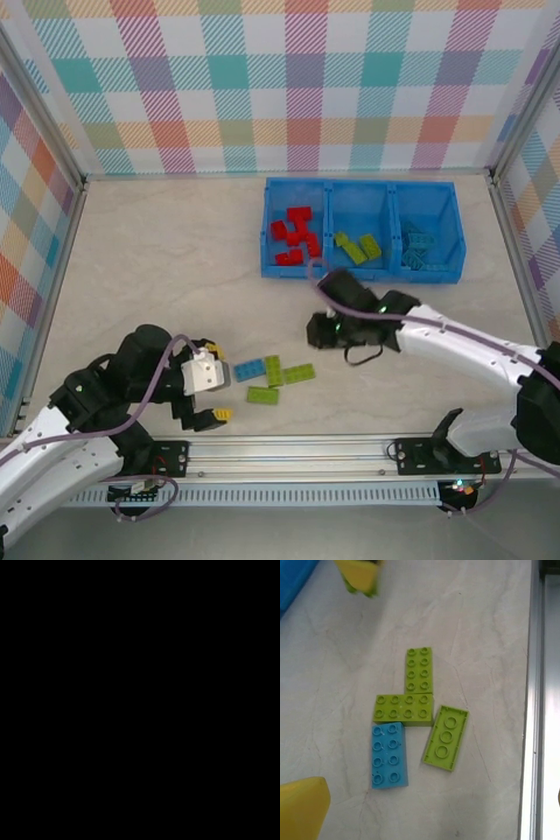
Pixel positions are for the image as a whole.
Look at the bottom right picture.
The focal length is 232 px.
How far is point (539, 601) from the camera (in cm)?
31.8
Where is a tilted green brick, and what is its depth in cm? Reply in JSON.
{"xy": [445, 737], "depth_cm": 24.2}
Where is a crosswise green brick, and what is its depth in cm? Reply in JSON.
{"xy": [404, 708], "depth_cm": 24.9}
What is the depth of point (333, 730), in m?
0.27
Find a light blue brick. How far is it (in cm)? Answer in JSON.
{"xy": [389, 754], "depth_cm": 23.0}
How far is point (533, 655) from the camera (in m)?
0.28
